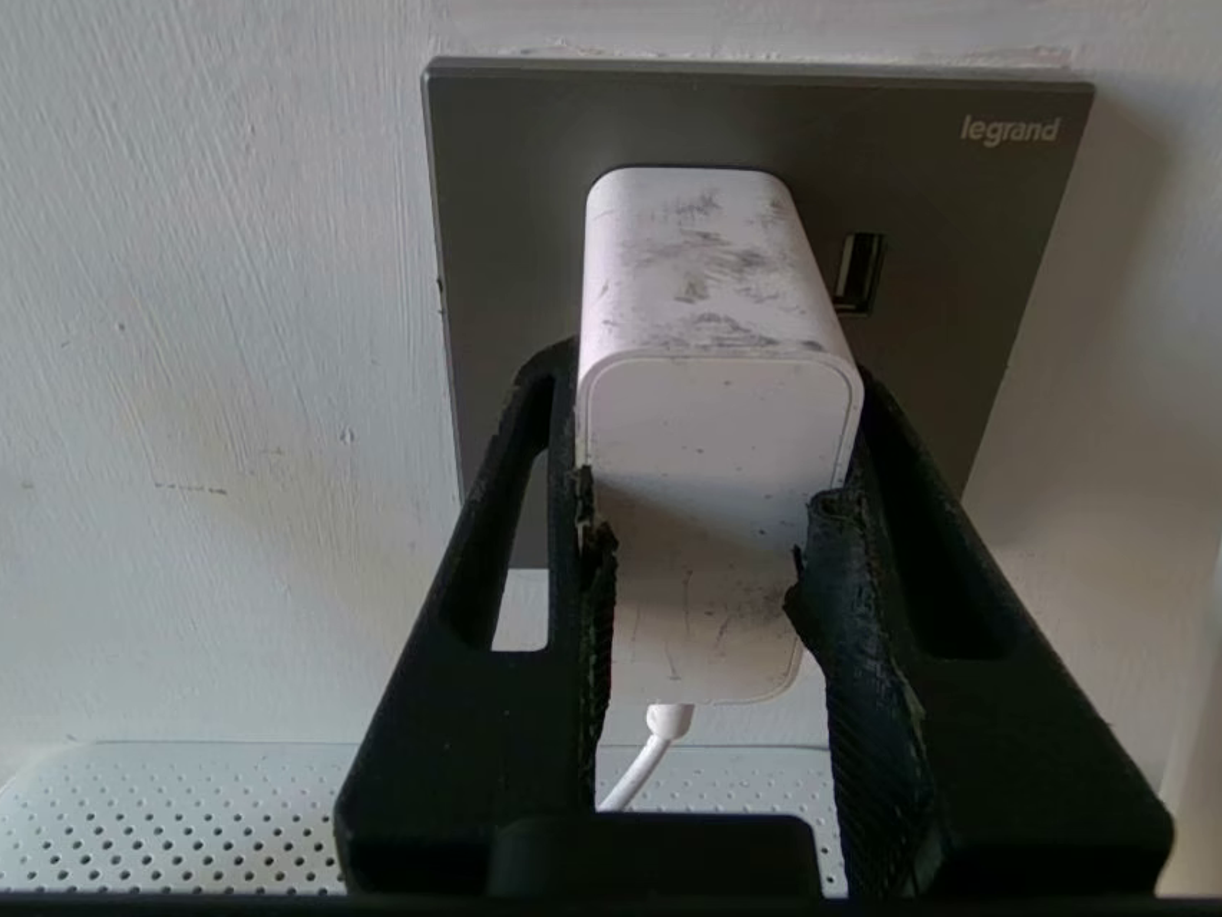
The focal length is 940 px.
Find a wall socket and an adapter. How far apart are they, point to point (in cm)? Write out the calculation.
Wall socket: pixel (499, 171), depth ≈ 12.8 cm
Adapter: pixel (707, 314), depth ≈ 9.9 cm
Difference in the image plane ≈ 3.4 cm
Depth difference = 12.8 − 9.9 = 2.9 cm
Distance = √(difference in the image plane² + depth difference²) = √(3.4² + 2.9²) = 4.5 cm
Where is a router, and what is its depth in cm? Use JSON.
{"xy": [155, 808], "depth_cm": 20.2}
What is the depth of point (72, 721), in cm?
20.4
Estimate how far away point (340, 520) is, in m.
0.17
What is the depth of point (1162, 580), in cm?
19.3
